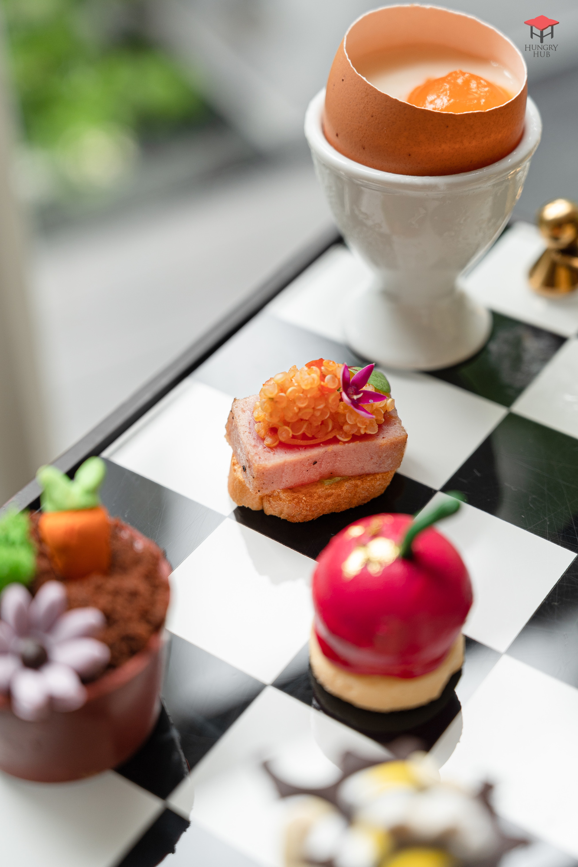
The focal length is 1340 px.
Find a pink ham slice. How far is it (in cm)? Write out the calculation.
Location: (309, 457)
Endpoints: (233, 450), (403, 455)
Size in pixels = √((403 - 233)² + (455 - 450)²) = 170 px
Real size ≈ 3.7 cm
Depth = focal length · real size / size in pixels = 1340 · 3.7 / 170 = 29.2 cm
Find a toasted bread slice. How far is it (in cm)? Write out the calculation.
Location: (308, 495)
Endpoints: (232, 497), (383, 491)
Size in pixels = √((383 - 232)² + (497 - 491)²) = 151 px
Real size ≈ 3.3 cm
Depth = focal length · real size / size in pixels = 1340 · 3.3 / 151 = 29.3 cm
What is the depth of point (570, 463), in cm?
31.1
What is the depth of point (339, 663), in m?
0.259
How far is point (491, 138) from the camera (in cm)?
29.5
